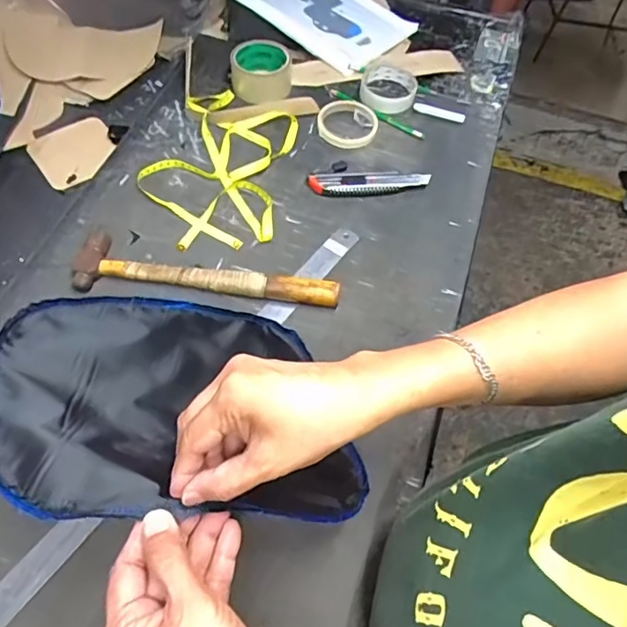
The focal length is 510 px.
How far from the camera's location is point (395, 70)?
0.828m

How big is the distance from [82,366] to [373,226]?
0.398 m

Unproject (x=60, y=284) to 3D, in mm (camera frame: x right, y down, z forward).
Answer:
(-294, -33, 595)

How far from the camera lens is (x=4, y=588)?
0.441 meters

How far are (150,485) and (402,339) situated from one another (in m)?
0.338

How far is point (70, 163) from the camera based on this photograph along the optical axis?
733 mm

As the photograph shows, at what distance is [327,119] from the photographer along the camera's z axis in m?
0.778

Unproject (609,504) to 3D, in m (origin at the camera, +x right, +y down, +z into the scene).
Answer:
(0.146, 0.094, 0.253)

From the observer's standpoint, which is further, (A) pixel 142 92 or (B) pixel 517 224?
(B) pixel 517 224

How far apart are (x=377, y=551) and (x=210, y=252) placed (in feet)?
1.274

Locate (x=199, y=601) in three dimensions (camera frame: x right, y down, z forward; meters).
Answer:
(-0.061, 0.155, 0.276)

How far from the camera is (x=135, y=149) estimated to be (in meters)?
0.734

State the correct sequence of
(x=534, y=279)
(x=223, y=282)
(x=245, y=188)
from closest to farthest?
(x=223, y=282) < (x=245, y=188) < (x=534, y=279)

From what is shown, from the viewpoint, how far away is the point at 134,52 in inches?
34.03

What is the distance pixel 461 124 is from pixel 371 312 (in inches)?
14.91

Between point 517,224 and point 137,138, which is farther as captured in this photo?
point 517,224

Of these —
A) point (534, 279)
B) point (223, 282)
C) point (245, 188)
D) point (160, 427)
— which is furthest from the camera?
point (534, 279)

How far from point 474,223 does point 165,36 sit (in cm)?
63.6

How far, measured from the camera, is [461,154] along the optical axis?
76.0cm

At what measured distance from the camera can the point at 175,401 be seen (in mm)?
428

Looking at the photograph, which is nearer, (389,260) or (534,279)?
(389,260)

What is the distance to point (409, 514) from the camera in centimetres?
37.0

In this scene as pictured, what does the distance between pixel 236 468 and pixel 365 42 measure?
2.682 ft
